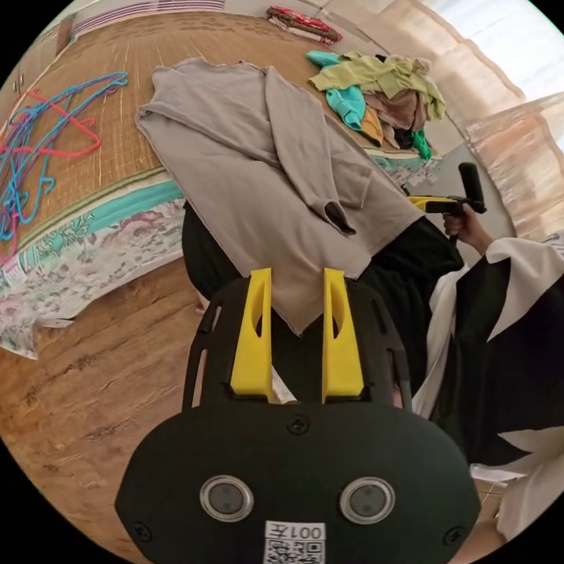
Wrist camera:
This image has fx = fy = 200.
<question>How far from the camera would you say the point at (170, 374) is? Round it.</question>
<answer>24 inches or so.</answer>
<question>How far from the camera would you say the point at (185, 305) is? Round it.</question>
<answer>27 inches or so.</answer>
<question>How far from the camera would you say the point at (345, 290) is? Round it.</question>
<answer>4 inches or so.</answer>
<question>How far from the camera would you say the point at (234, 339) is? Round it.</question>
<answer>3 inches or so.</answer>
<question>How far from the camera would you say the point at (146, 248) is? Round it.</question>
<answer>14 inches or so.</answer>
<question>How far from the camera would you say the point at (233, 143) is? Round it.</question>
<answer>10 inches or so.</answer>
